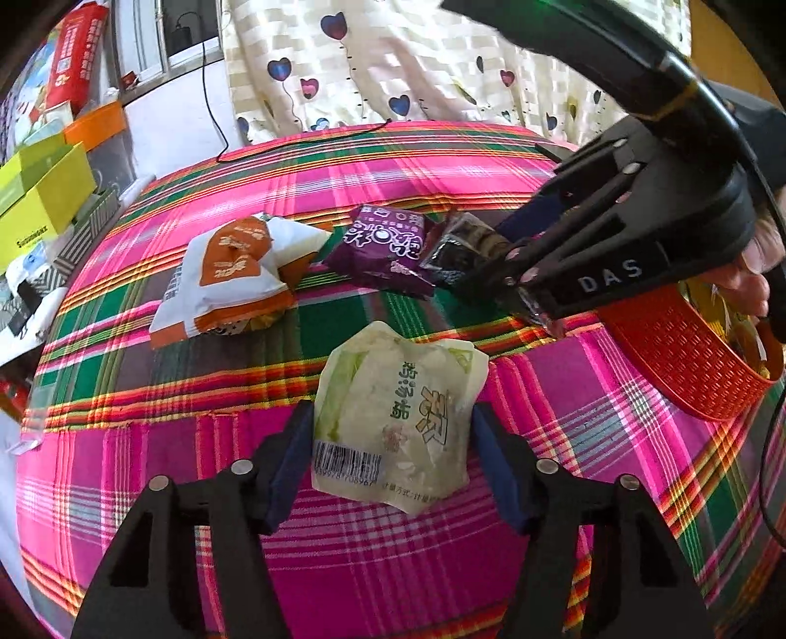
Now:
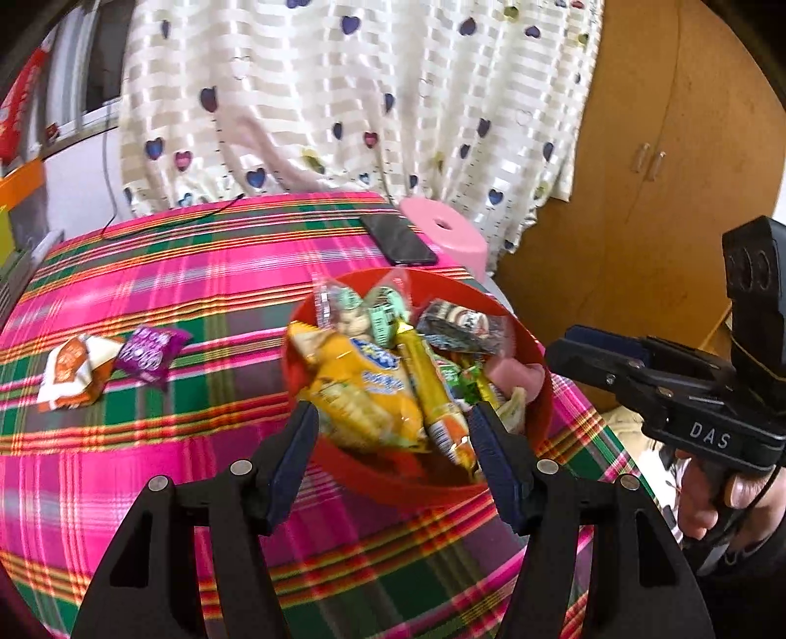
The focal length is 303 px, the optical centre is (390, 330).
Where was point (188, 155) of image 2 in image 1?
[314, 83]
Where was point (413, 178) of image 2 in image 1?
[552, 120]
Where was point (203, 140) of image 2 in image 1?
[331, 67]
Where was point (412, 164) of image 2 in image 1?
[551, 105]
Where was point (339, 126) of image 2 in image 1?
[481, 59]
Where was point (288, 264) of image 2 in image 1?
[501, 174]
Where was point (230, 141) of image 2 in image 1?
[369, 65]
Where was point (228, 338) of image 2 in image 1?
hidden
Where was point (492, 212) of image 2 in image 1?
hidden
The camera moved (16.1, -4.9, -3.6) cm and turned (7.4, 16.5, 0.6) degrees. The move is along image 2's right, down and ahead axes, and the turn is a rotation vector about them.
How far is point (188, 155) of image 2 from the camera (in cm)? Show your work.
Match in image 1: (314, 83)
Lens distortion: too large to triangulate
Depth by eye ≈ 46.3 cm
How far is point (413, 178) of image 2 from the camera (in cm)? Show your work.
Match in image 1: (552, 120)
Lens distortion: too large to triangulate
Depth by eye ≈ 74.2 cm
